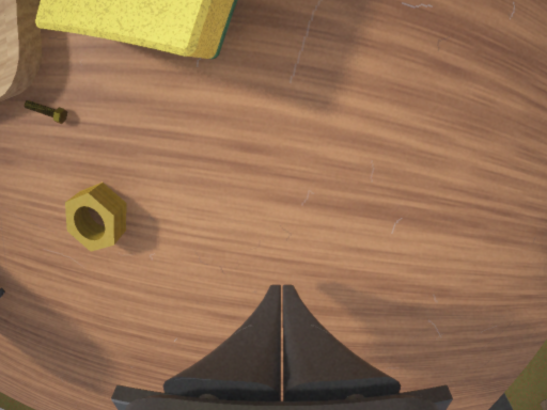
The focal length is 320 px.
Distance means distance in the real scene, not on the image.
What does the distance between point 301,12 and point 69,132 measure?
0.363 feet

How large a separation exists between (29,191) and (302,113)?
0.142 metres

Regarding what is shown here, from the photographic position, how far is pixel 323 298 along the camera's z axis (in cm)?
15.6

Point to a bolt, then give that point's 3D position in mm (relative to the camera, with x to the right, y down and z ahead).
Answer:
(48, 111), at (-99, -41, 115)

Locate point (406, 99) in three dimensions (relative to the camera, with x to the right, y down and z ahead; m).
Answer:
(0.052, -0.042, 0.116)

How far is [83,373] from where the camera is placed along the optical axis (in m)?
0.196

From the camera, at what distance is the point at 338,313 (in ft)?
0.525

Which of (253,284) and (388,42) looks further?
(253,284)

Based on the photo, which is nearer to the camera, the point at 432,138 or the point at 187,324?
the point at 432,138

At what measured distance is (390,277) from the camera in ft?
0.493

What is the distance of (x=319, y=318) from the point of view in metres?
0.162

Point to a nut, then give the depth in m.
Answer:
[87,223], 0.136 m

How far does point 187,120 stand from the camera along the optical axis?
12.2cm

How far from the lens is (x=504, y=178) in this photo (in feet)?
0.420

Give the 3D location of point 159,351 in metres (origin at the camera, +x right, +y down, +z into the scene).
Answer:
(-0.070, 0.090, 0.177)

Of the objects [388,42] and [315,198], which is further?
[315,198]

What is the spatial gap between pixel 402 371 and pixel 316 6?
0.210 m

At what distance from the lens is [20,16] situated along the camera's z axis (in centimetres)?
9.0

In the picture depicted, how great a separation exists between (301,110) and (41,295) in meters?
0.190
